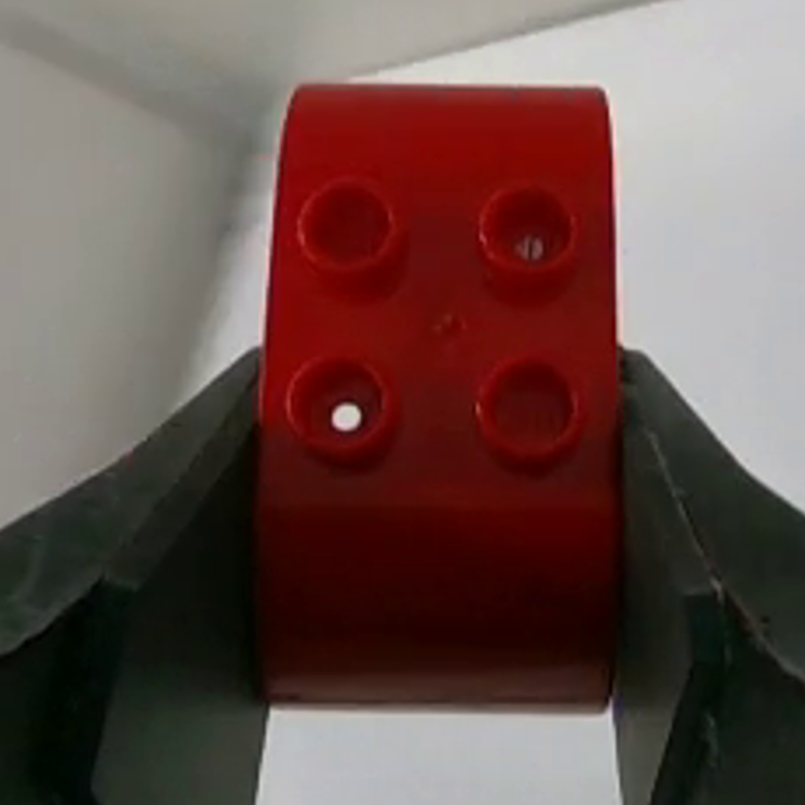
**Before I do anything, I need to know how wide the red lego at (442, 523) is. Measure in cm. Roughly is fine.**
My estimate is 3 centimeters.

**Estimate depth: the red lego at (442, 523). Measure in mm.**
Its depth is about 115 millimeters.

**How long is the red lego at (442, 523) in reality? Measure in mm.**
That's around 58 millimeters.

